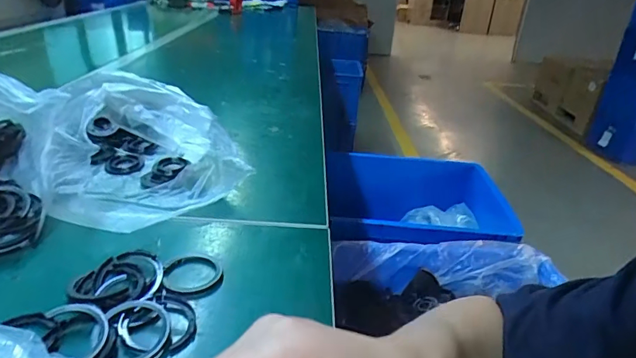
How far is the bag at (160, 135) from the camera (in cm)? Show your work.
Edge pixels: (42, 168), (253, 169)
Physical span ~ 23.5 cm
Span in pixels = sqrt((253 - 42)**2 + (169 - 168)**2) = 211 px
Focal length ~ 430 px
Depth = focal length * physical span / span in pixels = 430 * 23.5 / 211 = 47.9 cm
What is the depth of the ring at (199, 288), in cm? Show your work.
Edge pixels: (163, 276), (223, 276)
Physical span ~ 5.0 cm
Span in pixels = 223 - 163 = 60 px
Depth = focal length * physical span / span in pixels = 430 * 5.0 / 60 = 35.8 cm
